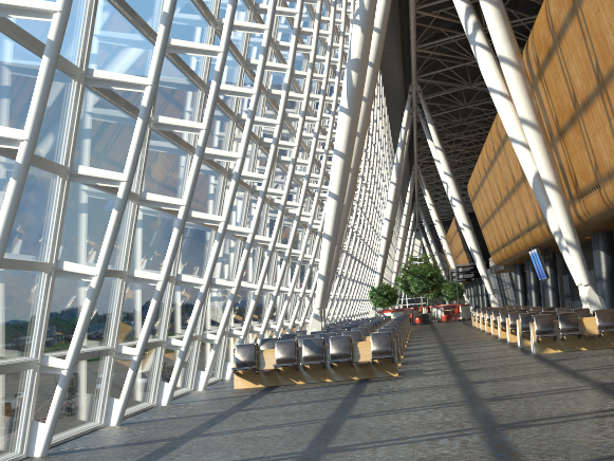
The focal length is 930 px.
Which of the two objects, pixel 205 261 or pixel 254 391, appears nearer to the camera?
pixel 254 391

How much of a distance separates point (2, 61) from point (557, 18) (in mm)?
14282

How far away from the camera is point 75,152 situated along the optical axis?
11.1 meters

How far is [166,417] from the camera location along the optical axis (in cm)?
1389

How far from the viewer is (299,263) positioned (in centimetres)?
2670

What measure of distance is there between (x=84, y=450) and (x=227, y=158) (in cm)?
673

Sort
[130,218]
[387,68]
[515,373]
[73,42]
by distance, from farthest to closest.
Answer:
[387,68], [515,373], [130,218], [73,42]

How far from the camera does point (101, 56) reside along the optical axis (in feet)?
37.9

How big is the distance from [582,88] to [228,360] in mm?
10112

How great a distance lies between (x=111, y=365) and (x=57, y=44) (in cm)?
635

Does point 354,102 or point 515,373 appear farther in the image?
point 354,102

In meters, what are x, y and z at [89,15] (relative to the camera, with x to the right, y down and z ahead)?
(-2.50, -2.46, 10.93)

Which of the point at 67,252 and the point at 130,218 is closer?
the point at 67,252

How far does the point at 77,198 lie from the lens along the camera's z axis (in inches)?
448

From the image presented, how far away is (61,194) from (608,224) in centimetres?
1837

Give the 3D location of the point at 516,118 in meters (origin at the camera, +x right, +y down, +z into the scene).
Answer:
(6.12, -3.23, 27.61)

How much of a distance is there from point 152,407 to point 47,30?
25.3 feet

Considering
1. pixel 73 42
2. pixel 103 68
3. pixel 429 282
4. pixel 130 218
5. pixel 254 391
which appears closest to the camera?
pixel 73 42

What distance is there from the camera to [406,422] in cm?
1081

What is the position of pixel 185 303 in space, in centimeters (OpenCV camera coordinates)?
(-227, 138, 1733)

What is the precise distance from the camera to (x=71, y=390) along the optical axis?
1204cm

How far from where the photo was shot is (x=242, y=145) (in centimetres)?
1609

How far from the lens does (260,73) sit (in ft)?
52.9
